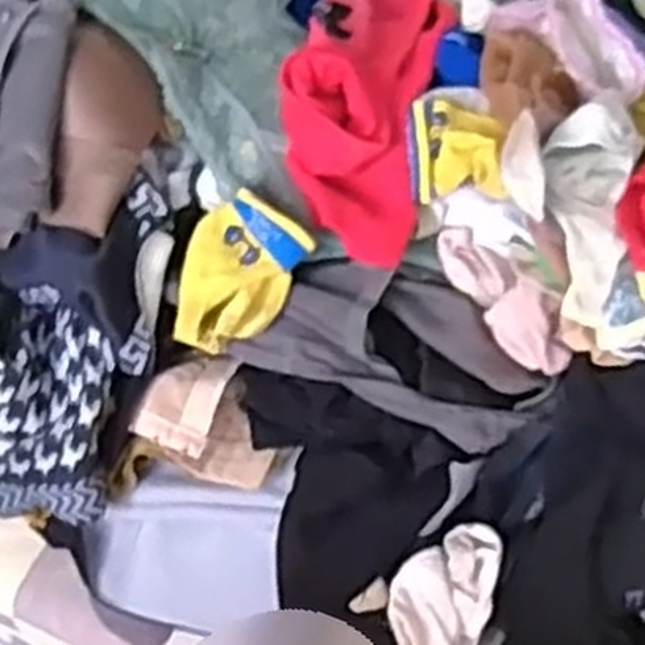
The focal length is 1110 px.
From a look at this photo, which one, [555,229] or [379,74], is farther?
[379,74]

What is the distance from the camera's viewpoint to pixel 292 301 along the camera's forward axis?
2.033 feet

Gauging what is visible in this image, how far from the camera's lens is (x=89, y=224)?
0.63 meters

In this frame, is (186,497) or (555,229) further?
(186,497)

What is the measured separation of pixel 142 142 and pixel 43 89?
64 mm

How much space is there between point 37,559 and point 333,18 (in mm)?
396

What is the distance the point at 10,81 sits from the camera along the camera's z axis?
649mm

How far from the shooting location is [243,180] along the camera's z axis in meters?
0.65

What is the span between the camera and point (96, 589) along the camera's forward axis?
67.4 cm

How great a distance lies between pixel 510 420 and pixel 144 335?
0.708 ft

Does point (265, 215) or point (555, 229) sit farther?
point (265, 215)

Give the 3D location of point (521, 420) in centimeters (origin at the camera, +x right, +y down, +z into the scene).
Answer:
(11.4, 5.6, 63.4)

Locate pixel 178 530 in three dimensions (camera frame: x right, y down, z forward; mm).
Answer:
(-87, 126, 673)

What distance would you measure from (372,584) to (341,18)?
1.167ft

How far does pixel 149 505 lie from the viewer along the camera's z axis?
2.251ft

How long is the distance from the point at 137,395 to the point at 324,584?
6.01 inches

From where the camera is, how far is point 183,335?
0.62 m

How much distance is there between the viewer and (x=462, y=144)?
631 millimetres

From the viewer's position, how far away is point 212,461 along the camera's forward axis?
25.55 inches

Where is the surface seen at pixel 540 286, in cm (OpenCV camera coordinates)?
(12.2, -2.0, 62.1)

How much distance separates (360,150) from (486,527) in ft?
0.75
